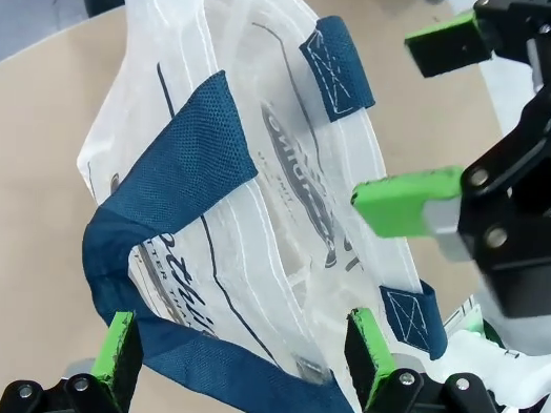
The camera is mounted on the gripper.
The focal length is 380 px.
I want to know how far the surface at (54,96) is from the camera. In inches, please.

Depth: 13.5 inches.

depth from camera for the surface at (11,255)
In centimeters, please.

32.6 centimeters, roughly.

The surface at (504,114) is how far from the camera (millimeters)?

The camera is 625 millimeters from the surface at (504,114).

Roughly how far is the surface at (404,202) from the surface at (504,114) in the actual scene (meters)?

Looks like 0.681 meters.

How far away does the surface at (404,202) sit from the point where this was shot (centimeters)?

Looks like 10.5 centimeters.

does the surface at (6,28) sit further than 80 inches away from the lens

No.

